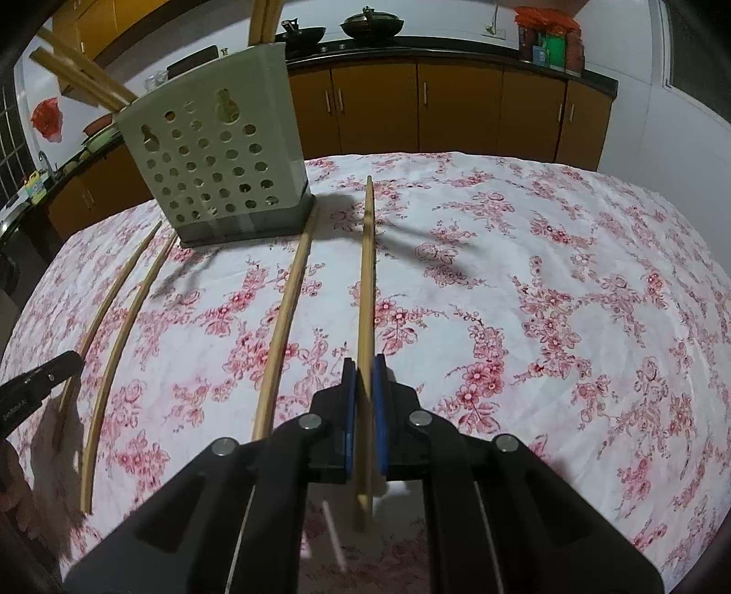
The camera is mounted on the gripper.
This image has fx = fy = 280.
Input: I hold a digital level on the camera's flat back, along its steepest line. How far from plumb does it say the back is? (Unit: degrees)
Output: 49
